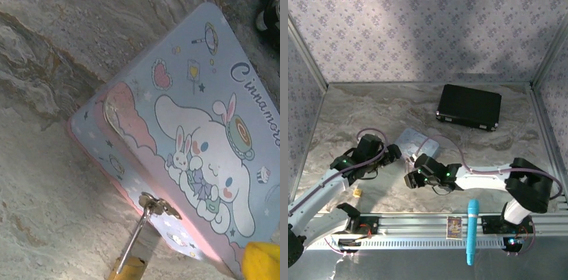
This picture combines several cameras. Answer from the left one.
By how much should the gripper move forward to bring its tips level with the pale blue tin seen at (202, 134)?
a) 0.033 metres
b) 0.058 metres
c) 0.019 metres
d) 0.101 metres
d
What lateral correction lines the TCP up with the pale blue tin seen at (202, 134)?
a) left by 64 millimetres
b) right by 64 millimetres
b
